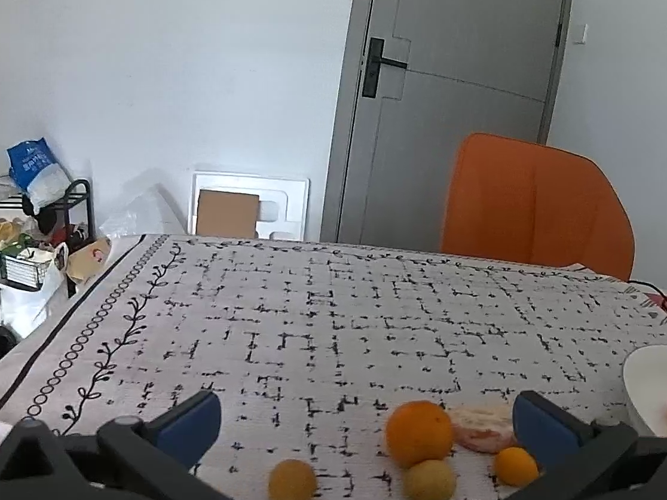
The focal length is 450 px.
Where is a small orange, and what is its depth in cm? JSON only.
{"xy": [418, 433], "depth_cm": 23.4}
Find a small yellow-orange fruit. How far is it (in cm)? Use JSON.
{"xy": [291, 484], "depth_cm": 20.5}
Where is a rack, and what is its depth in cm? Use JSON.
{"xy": [79, 190], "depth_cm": 150.8}
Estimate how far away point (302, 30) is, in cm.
142.1
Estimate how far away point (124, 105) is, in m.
1.44
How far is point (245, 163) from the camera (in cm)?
161.9
